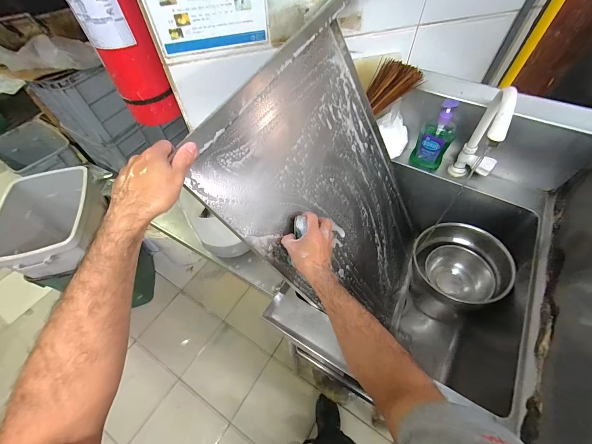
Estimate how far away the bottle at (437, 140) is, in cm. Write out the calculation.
Edge pixels: (454, 99), (419, 169)
Actual span ≈ 21.3 cm
Apparent span = sqrt((454 - 419)^2 + (169 - 99)^2) = 78 px
Focal length ≈ 270 px
Depth = focal length * actual span / apparent span = 270 * 21.3 / 78 = 73.7 cm
